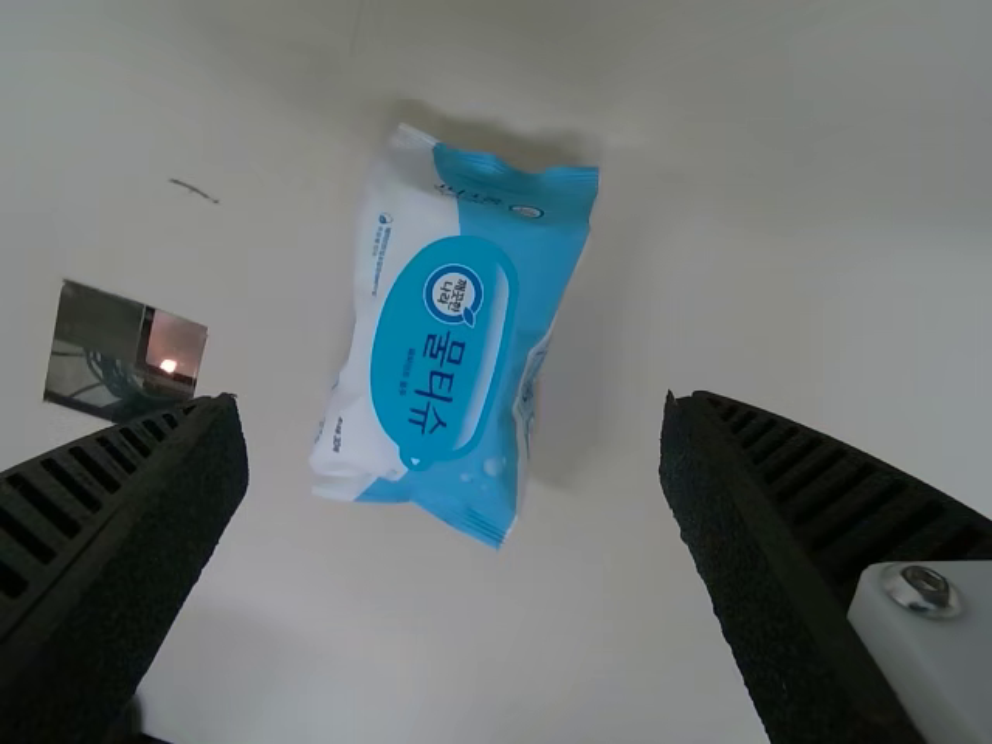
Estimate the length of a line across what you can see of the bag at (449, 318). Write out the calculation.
Actual size ≈ 13.4 cm
Endpoints: (404, 501), (491, 155)
Size in pixels = √((491 - 404)² + (501 - 155)²) = 357 px
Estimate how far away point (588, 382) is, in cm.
26.4
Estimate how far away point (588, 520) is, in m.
0.275
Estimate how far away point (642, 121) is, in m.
0.244
